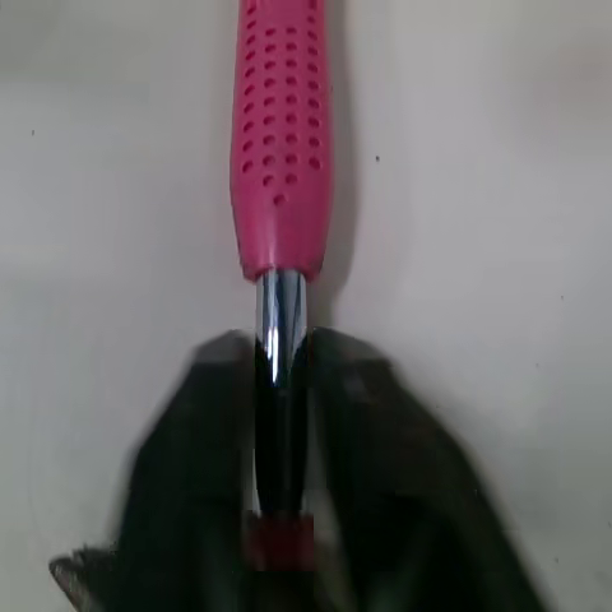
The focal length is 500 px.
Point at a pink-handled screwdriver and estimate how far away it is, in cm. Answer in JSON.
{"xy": [281, 134], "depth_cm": 10.1}
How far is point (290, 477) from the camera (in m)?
0.087
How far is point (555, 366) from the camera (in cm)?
9.7
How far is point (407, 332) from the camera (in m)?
0.101
